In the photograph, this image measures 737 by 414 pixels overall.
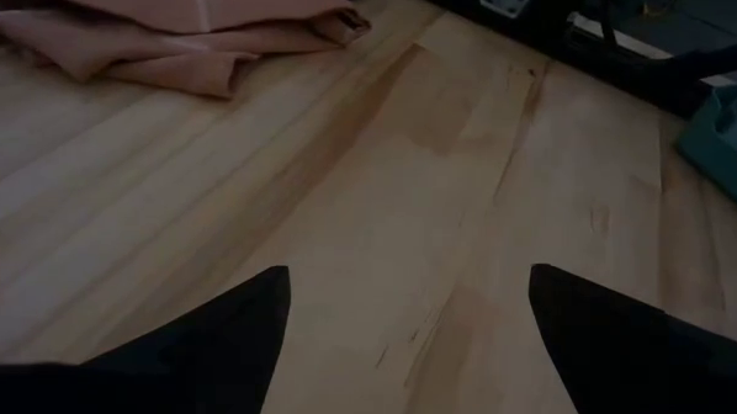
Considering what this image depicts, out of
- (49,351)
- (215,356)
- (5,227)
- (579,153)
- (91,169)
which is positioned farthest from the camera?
(579,153)

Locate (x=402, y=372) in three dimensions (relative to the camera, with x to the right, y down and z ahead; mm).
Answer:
(18, 86, 205)

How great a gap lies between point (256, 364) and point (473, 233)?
8.55 inches

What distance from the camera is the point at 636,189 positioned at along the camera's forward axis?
13.85 inches

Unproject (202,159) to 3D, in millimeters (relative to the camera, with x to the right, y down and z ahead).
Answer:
(-111, -32, 270)

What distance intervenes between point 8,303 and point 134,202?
0.248 feet

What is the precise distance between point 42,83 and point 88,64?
0.037m

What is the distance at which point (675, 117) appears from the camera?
1.513 ft

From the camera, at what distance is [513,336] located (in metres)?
0.232

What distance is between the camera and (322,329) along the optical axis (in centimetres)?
21.1

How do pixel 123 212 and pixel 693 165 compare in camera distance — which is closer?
pixel 123 212

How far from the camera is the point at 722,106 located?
38.5cm

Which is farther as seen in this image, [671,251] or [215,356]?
[671,251]

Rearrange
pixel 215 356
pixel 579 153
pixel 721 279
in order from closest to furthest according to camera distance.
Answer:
pixel 215 356, pixel 721 279, pixel 579 153

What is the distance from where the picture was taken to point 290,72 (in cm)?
35.4

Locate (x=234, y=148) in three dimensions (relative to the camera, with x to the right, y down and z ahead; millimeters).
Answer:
(-94, -41, 283)

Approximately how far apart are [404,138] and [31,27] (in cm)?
27.4

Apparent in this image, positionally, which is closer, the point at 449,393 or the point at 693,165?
the point at 449,393

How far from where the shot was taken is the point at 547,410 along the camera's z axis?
0.207 metres

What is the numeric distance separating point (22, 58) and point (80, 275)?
0.199m

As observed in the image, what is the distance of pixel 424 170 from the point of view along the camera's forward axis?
1.012 feet

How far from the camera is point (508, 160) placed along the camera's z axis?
33.9 cm

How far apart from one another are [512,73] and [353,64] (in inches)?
7.25
